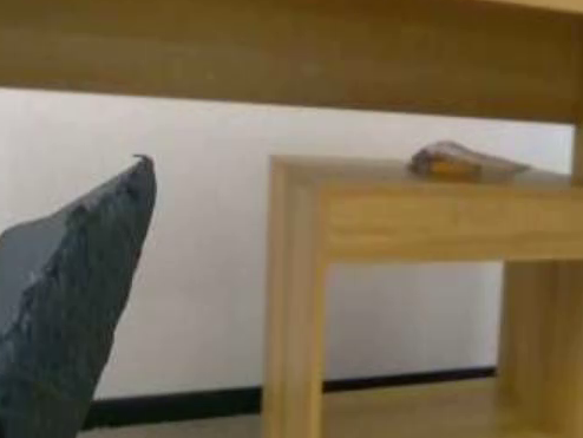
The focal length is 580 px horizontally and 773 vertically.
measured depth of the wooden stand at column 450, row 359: 1.53 m.
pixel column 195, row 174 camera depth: 1.35 m.
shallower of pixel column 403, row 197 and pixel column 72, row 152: Pixel column 403, row 197.
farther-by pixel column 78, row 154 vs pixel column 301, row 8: 0.25 m.
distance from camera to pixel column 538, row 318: 1.21 m.
